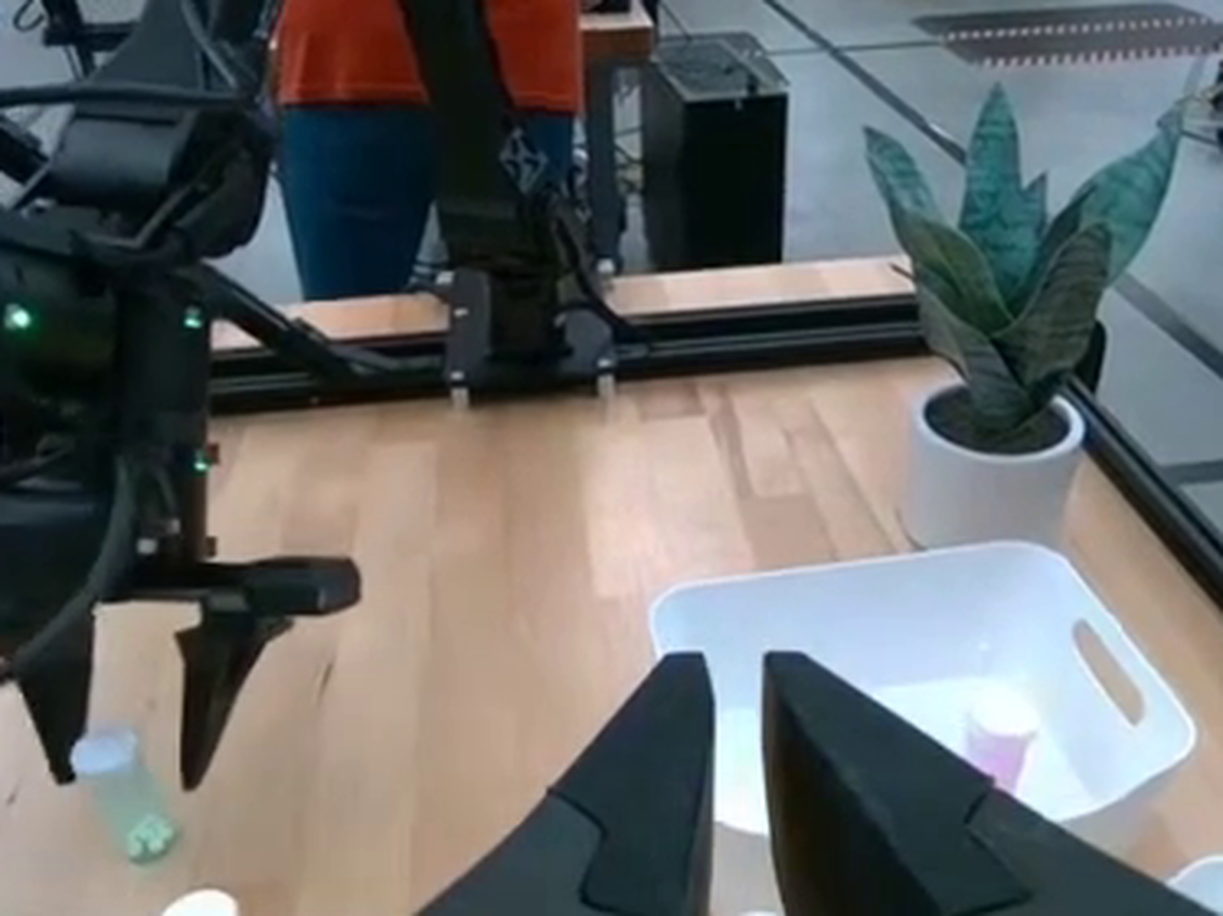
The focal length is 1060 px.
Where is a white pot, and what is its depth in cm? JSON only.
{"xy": [982, 495], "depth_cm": 58.1}
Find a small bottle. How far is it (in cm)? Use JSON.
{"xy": [109, 767], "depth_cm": 42.8}
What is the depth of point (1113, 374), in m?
2.49
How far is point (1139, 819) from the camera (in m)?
0.42
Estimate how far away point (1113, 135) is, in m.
3.79
